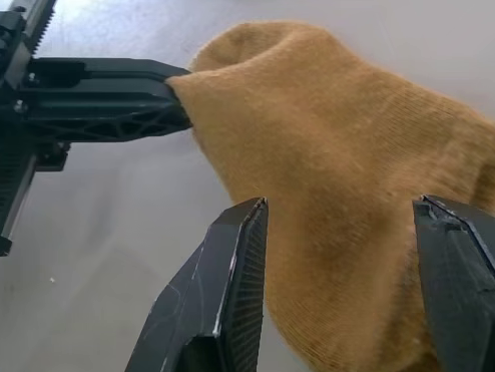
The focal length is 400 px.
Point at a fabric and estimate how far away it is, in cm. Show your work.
Position in the image: (303, 125)
Edges: (269, 311), (394, 75)
Size in pixels = √((394 - 269)² + (311 - 75)²) = 267 px
Physical size ≈ 9.0 cm
Depth = focal length · physical size / size in pixels = 400 · 9.0 / 267 = 13.5 cm
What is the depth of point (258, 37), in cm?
17.5
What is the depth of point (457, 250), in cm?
7.0
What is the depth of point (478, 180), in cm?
11.9
